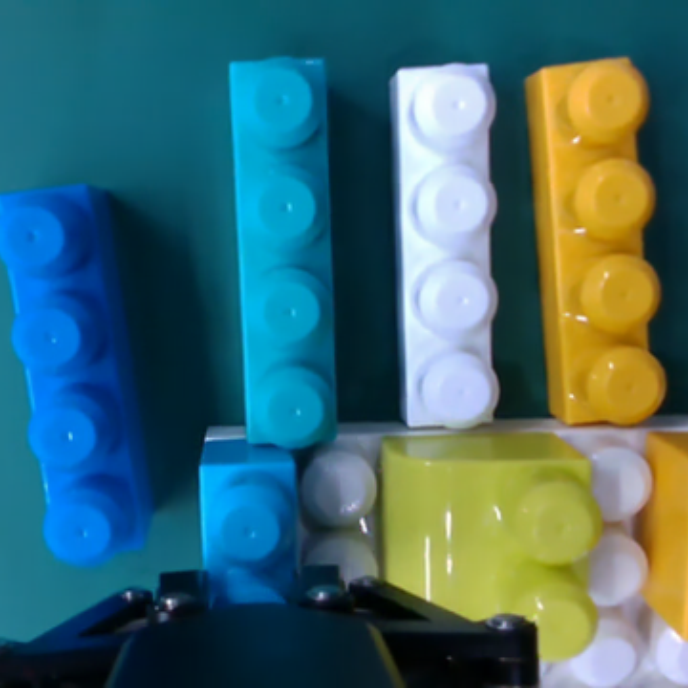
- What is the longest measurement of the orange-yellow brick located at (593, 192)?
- 12.1 centimeters
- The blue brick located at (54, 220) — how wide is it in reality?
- 3.6 centimeters
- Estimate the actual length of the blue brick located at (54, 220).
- 12.0 centimeters
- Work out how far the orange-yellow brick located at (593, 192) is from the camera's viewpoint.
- 28.7 centimeters
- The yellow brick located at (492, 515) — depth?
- 27.5 centimeters
